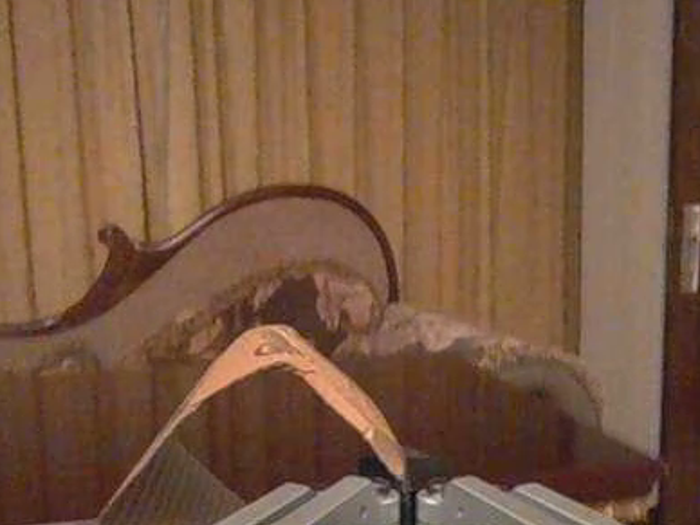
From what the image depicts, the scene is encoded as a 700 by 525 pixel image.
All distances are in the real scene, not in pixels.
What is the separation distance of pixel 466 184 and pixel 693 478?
133.0cm

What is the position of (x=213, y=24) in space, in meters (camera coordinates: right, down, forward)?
(-0.470, -0.821, 2.497)

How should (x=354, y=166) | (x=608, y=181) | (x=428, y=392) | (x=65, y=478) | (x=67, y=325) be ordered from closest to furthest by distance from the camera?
(x=65, y=478) < (x=428, y=392) < (x=67, y=325) < (x=608, y=181) < (x=354, y=166)

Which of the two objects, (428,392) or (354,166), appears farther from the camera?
(354,166)

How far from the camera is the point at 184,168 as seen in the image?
8.126 ft

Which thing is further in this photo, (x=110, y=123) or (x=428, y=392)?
(x=110, y=123)

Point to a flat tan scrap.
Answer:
(271,349)

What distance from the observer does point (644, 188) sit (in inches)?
82.33

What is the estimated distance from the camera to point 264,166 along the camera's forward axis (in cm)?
256.3

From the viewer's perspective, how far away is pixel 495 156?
277.9 cm

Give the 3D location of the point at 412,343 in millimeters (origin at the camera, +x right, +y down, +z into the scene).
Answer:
(117, 153, 1311)

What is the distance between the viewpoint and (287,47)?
2.569 m

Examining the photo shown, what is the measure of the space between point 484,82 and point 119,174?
1.396 metres

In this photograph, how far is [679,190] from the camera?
1928mm

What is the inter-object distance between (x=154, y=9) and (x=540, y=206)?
1.609 m

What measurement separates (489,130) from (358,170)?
0.552 m

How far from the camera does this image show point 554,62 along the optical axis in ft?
9.245

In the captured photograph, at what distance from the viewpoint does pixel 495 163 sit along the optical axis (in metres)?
2.780
